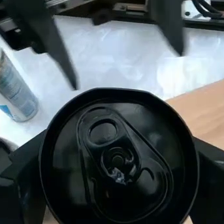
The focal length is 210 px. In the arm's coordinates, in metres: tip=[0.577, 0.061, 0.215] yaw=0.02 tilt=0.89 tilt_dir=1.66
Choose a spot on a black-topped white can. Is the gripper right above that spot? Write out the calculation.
Black-topped white can: at (114, 155)
Spot straight below the gripper: (108, 142)
Gap right in the picture: about 0.002 m
Gap up in the picture: about -0.015 m
Picture right, in the arm's axes = (cos(yaw), sin(yaw)) = (cos(0.02), sin(0.02)) = (1.000, 0.020)
Picture up, in the arm's axes = (-sin(yaw), cos(yaw)) = (-0.020, 1.000)
Move = gap right * picture right + gap up * picture up = 0.002 * (1.000, 0.020) + (-0.015) * (-0.020, 1.000) = (0.002, -0.015) m
New position = tip + move = (0.577, 0.061) + (0.002, -0.015) = (0.579, 0.046) m
Distance to move = sqrt(0.002^2 + (-0.015)^2) = 0.015 m
Lined up (within 0.02 m)? 0.015 < 0.02, so yes
